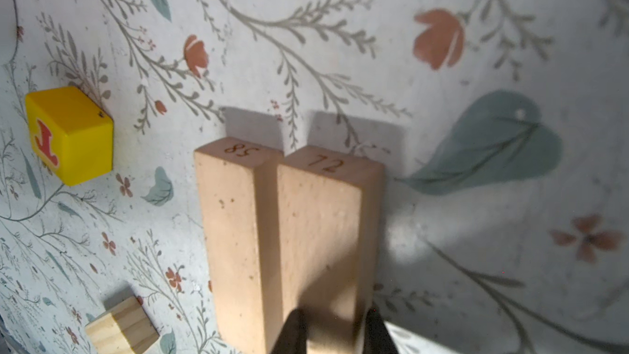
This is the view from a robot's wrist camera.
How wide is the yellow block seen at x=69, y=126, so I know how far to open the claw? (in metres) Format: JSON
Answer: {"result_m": 0.036}
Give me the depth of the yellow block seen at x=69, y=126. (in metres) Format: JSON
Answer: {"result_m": 0.128}
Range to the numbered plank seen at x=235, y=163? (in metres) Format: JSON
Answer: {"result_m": 0.089}
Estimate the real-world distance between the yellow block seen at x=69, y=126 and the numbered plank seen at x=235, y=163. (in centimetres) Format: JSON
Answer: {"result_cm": 8.9}
